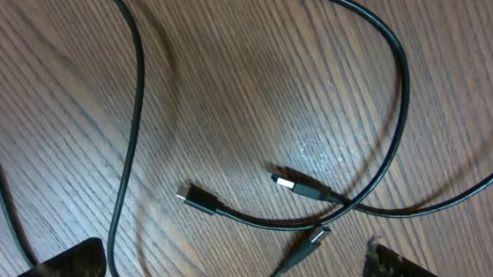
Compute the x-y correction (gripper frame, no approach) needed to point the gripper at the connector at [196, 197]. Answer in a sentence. The sideways and vertical offset from the gripper's axis to the connector at [196, 197] is 2.9 centimetres to the left and 4.0 centimetres down.
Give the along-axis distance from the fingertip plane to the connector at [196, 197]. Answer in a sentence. The fingertips would come level with the connector at [196, 197] after a forward move of 9.3 centimetres.
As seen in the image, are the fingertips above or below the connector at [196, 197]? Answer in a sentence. The fingertips appear below the connector at [196, 197] in the image.
